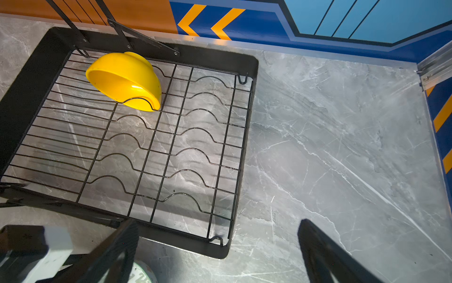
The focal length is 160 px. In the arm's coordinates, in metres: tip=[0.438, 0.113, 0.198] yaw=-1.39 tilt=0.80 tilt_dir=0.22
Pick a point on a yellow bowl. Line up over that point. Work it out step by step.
Yellow bowl: pixel (121, 74)
Spot straight below the gripper: (223, 206)
Gap right in the image ≈ -0.137 m
Gap up in the image ≈ 0.164 m
Image right, in the arm's axes = (cos(yaw), sin(yaw)) = (cos(-1.39), sin(-1.39)) = (0.180, -0.984)
Image up, in the arm's axes = (-sin(yaw), cos(yaw)) = (0.984, 0.180)
Move = gap right × image right + gap up × image up = -0.137 × (0.180, -0.984) + 0.164 × (0.984, 0.180) = (0.137, 0.164) m
Target = tip + move = (0.438, 0.113) + (0.137, 0.164) = (0.575, 0.277) m
Length of the move = √(0.137² + 0.164²) = 0.214 m
Lined up to begin with (within 0.02 m)? 0.214 ≥ 0.02, so no
